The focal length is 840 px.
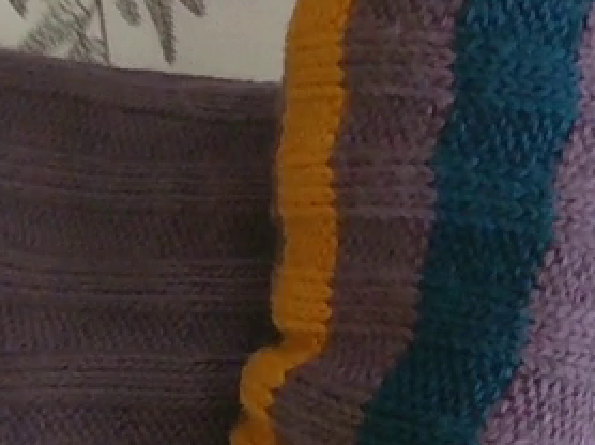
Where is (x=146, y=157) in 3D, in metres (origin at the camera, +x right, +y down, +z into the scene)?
(-0.019, -0.008, 0.113)

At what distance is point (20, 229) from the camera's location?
0.112m

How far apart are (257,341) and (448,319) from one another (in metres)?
0.036

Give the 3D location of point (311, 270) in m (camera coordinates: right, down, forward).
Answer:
(0.002, 0.005, 0.083)

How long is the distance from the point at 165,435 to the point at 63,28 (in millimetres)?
60

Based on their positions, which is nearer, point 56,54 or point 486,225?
point 486,225

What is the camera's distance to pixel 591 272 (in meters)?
0.072

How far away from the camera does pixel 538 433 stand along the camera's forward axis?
0.072m

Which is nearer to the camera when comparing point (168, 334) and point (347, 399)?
point (347, 399)

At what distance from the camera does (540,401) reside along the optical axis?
7.2 cm

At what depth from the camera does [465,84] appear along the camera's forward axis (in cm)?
7.4

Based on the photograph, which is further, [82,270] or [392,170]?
[82,270]

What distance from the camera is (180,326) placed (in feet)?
0.349

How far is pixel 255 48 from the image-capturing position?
12.3 centimetres

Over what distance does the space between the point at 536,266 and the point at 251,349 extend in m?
0.043

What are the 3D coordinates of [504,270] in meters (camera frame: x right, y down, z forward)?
(0.018, 0.004, 0.072)

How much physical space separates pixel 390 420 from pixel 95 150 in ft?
0.192

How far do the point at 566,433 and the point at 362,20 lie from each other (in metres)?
0.043

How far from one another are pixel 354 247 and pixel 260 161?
34 mm

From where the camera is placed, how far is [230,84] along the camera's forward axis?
0.395ft

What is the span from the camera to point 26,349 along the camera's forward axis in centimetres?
10.8
